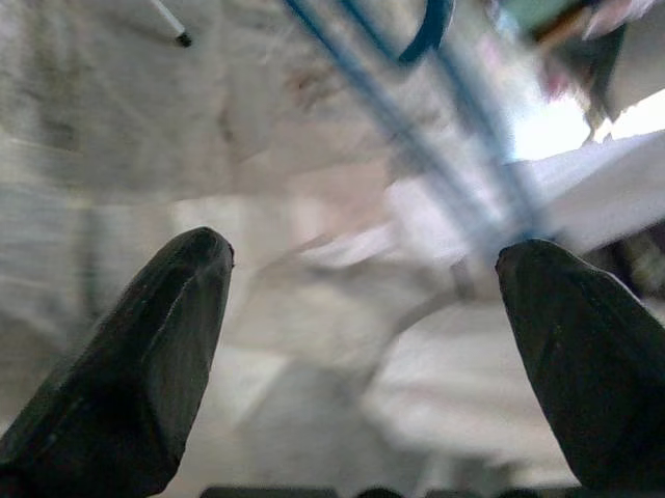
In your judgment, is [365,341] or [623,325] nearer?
[623,325]

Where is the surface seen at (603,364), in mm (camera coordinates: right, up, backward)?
(42, -18, -66)

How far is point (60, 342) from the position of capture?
0.656 m

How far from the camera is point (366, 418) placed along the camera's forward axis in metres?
0.936

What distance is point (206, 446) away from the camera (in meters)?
0.752

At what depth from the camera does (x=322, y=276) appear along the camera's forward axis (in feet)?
3.236

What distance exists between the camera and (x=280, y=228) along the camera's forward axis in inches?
37.68

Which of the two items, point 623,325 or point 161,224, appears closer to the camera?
point 623,325

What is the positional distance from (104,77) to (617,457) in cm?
99.3

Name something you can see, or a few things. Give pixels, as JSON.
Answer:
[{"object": "blurred hanger", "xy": [366, 85]}]

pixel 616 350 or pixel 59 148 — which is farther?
pixel 59 148

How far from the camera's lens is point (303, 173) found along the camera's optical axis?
1056 millimetres

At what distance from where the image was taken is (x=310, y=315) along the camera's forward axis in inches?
36.70

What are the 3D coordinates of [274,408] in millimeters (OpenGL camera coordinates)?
(-113, -318, -829)

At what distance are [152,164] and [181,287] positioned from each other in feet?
2.807

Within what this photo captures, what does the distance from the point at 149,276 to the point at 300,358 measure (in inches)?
33.36

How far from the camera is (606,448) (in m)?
0.067

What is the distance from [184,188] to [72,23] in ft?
1.277
